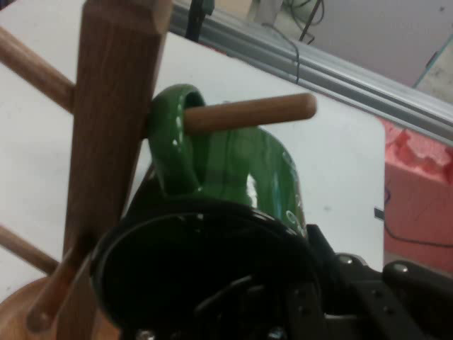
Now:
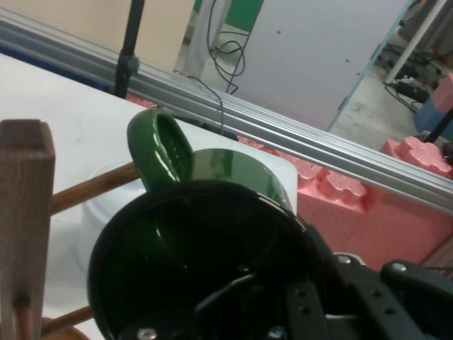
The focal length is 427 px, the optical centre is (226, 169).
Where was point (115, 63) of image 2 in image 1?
[188, 7]
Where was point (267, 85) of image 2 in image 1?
[347, 36]
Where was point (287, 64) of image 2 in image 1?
[372, 12]
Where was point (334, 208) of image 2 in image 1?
[413, 177]
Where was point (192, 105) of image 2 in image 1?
[266, 55]
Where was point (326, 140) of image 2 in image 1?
[414, 98]
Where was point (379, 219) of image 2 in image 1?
out of view
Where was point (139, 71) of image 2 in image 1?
[211, 16]
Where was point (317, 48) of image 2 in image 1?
out of view
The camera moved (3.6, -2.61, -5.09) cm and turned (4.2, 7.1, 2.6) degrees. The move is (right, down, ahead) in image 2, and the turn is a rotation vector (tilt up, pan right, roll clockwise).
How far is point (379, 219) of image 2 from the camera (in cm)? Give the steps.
In image 1: out of view, so can't triangulate
Depth by eye ~ 121.1 cm
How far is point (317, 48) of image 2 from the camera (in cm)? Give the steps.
In image 1: out of view, so can't triangulate
Depth by eye ~ 105.5 cm
